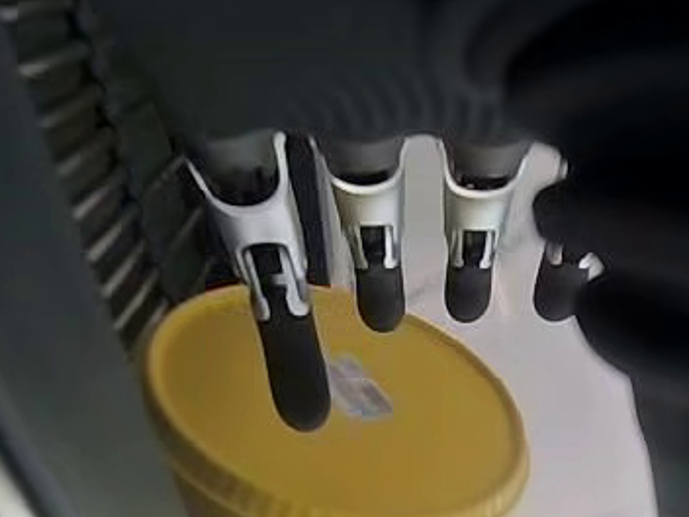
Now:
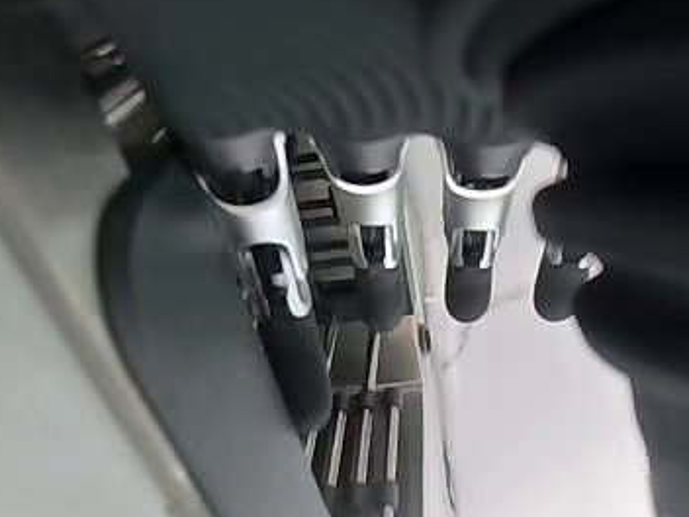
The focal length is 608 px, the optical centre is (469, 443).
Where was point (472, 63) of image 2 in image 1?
on the gripper
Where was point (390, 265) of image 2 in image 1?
on the gripper
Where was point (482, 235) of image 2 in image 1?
on the gripper
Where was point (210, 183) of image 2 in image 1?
on the gripper
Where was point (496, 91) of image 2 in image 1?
on the gripper
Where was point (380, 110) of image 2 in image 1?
on the gripper
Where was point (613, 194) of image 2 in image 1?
on the gripper
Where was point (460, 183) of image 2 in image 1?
on the gripper
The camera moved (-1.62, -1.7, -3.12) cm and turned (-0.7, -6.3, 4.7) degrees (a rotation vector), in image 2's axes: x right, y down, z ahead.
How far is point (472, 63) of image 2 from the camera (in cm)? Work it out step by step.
In image 1: it moves with the camera, so can't triangulate
Depth by eye ≈ 5.8 cm
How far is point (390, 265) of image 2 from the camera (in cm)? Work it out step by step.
In image 1: it moves with the camera, so can't triangulate
Depth by eye ≈ 15.3 cm
